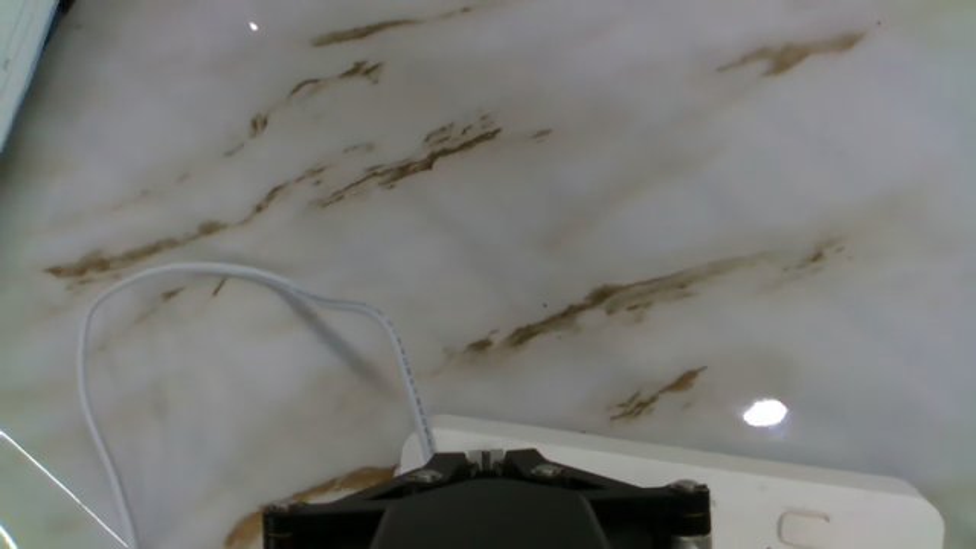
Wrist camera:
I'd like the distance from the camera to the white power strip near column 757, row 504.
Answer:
Somewhere near 265 millimetres.
